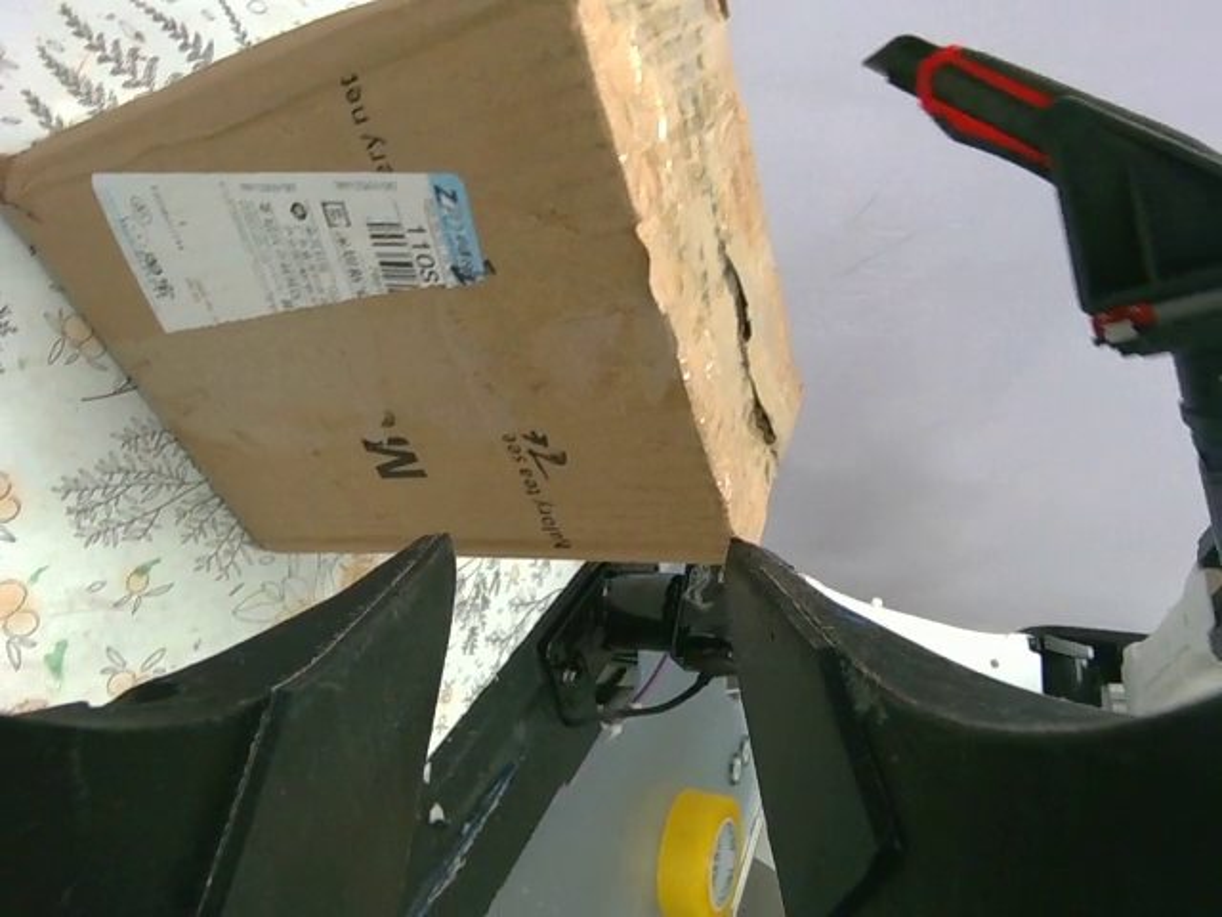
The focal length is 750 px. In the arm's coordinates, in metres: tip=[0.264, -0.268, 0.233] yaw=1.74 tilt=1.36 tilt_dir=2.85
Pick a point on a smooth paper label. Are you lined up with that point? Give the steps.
Smooth paper label: pixel (231, 247)
Where the gripper would land if it went straight down: (12, 570)
Offset right in the picture: about -0.002 m
Offset up in the picture: about 0.092 m
Picture right, in the arm's axes = (cos(yaw), sin(yaw)) = (cos(1.74), sin(1.74)) = (-0.168, 0.986)
Picture up, in the arm's axes = (-sin(yaw), cos(yaw)) = (-0.986, -0.168)
Move = offset right * picture right + offset up * picture up = -0.002 * (-0.168, 0.986) + 0.092 * (-0.986, -0.168) = (-0.090, -0.017) m
Target = tip + move = (0.264, -0.268) + (-0.090, -0.017) = (0.174, -0.285) m
Length of the move = sqrt((-0.090)^2 + (-0.017)^2) = 0.092 m
Lined up (within 0.02 m)? 0.092 >= 0.02, so no
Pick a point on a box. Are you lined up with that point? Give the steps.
Box: pixel (426, 262)
Where the gripper would land if it went straight down: (12, 570)
Offset right in the picture: about 0.008 m
Offset up in the picture: about 0.078 m
Picture right, in the arm's axes = (cos(yaw), sin(yaw)) = (cos(1.74), sin(1.74)) = (-0.168, 0.986)
Picture up, in the arm's axes = (-sin(yaw), cos(yaw)) = (-0.986, -0.168)
Move = offset right * picture right + offset up * picture up = 0.008 * (-0.168, 0.986) + 0.078 * (-0.986, -0.168) = (-0.078, -0.005) m
Target = tip + move = (0.264, -0.268) + (-0.078, -0.005) = (0.186, -0.273) m
Length of the move = sqrt((-0.078)^2 + (-0.005)^2) = 0.078 m
Lined up (within 0.02 m)? 0.078 >= 0.02, so no
